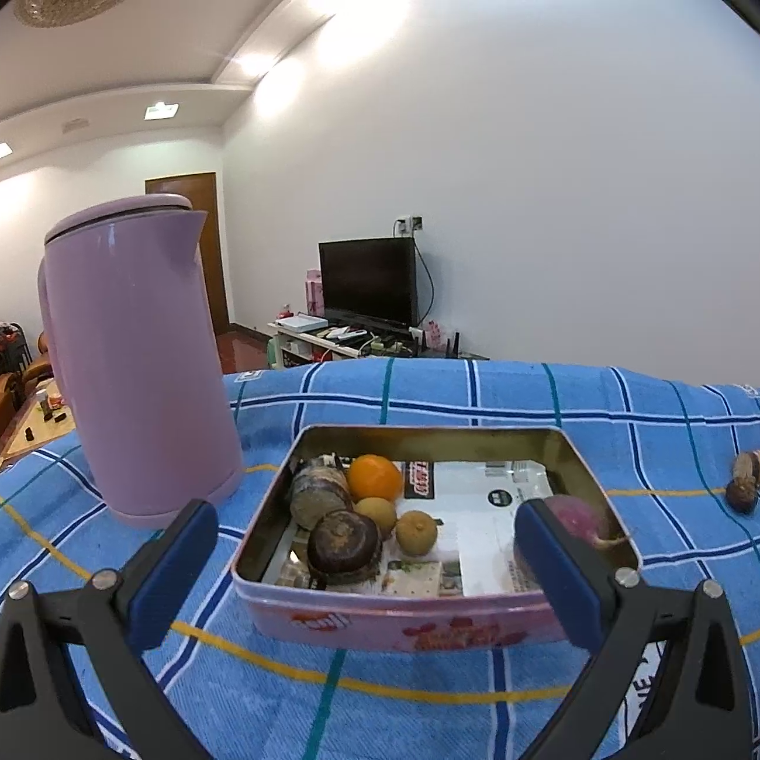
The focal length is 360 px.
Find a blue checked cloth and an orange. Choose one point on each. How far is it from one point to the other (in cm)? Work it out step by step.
Blue checked cloth: pixel (659, 444), depth ≈ 25.1 cm
Orange: pixel (373, 476), depth ≈ 23.8 cm
Gap across the image ≈ 27.2 cm
Depth gap = 25.1 - 23.8 = 1.3 cm
Total distance = √(gap across the image² + depth gap²) = √(27.2² + 1.3²) = 27.2 cm
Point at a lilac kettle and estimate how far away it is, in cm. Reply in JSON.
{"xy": [120, 273], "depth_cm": 16.7}
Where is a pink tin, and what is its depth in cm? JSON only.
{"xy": [308, 615], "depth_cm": 13.8}
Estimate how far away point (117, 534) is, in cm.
21.2
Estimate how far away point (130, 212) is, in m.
0.160
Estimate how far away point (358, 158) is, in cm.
180.5
